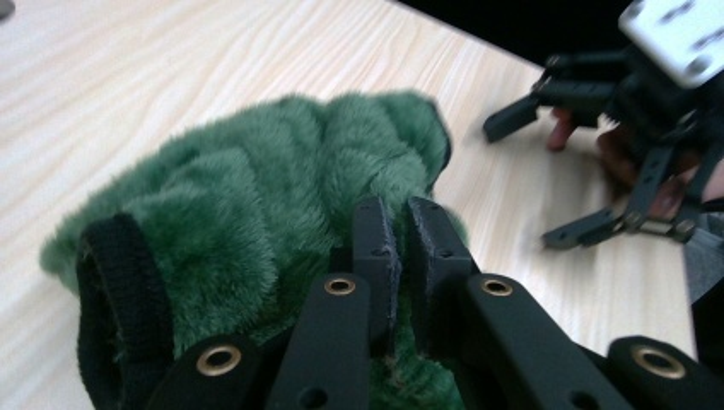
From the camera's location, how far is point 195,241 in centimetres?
9.9

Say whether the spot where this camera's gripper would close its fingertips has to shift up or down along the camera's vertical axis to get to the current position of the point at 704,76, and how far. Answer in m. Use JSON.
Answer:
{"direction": "up", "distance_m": 0.067}

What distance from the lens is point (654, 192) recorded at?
7.96 inches

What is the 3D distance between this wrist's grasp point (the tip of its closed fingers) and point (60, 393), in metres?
0.149

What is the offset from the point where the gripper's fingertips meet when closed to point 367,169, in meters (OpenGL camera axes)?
(-0.008, 0.019, -0.011)

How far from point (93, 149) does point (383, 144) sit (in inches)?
7.06

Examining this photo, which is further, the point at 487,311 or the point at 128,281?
the point at 128,281

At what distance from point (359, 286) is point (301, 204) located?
6.3cm

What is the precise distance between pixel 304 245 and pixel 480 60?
30.4 cm

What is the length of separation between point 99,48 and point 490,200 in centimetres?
29.2

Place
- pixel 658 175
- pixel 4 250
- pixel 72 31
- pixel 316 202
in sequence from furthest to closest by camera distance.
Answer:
pixel 72 31 → pixel 658 175 → pixel 4 250 → pixel 316 202

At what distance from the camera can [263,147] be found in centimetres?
12.9

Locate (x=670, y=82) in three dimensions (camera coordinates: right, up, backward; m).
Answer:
(0.159, 0.063, -0.190)

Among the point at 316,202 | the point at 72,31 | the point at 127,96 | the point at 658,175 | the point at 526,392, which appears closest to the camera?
the point at 526,392

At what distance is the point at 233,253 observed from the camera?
4.21 inches

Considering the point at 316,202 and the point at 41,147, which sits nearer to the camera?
the point at 316,202

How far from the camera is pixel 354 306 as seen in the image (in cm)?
6.5

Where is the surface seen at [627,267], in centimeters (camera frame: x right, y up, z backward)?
(17.6, -4.1, -24.4)

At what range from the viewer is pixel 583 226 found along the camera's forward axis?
0.701 ft

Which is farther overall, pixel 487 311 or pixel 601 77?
pixel 601 77

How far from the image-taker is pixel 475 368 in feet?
0.224

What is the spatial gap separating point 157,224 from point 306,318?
0.186 ft

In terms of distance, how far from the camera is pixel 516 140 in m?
0.294

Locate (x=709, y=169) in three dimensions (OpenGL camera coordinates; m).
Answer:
(0.181, 0.018, -0.192)

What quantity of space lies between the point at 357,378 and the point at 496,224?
0.693 ft

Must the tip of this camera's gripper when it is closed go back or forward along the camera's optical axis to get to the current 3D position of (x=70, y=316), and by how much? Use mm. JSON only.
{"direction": "forward", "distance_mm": 48}

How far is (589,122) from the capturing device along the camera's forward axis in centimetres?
26.6
